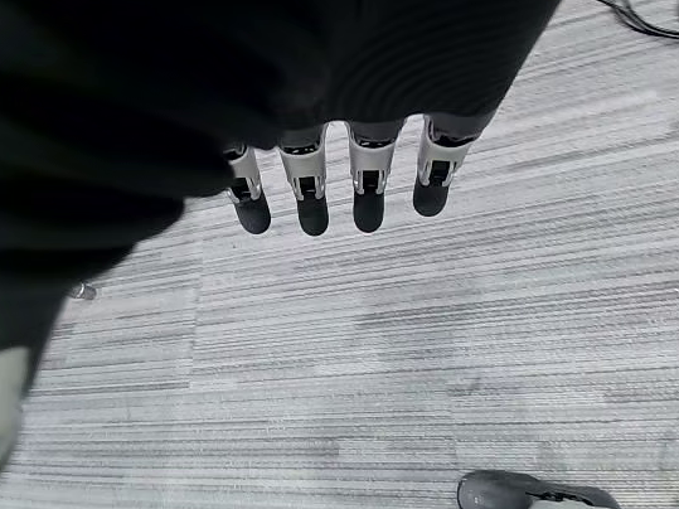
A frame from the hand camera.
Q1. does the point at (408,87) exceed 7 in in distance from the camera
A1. no

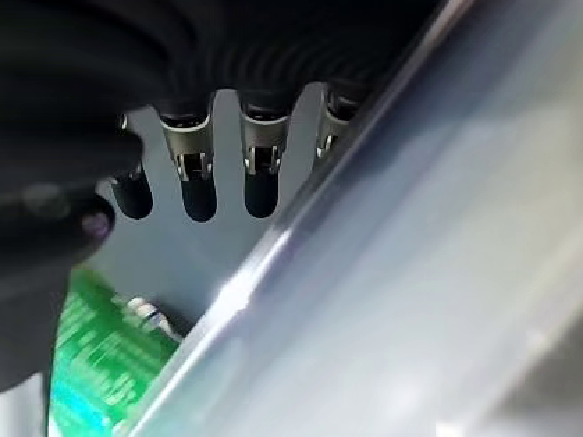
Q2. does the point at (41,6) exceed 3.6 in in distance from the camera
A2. no

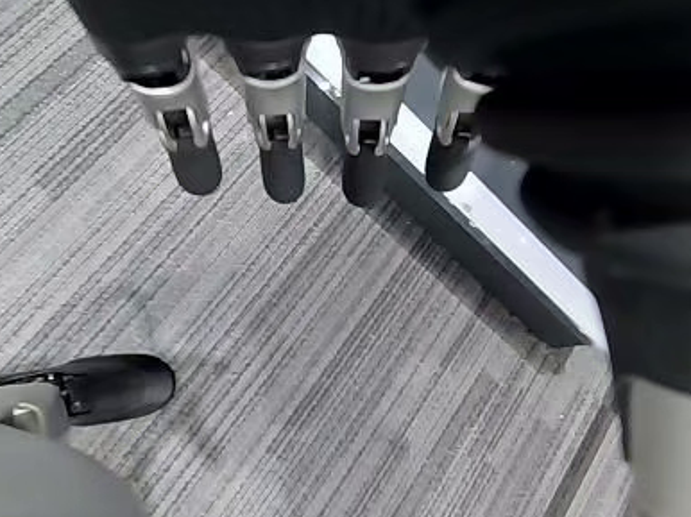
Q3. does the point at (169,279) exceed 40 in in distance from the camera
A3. no

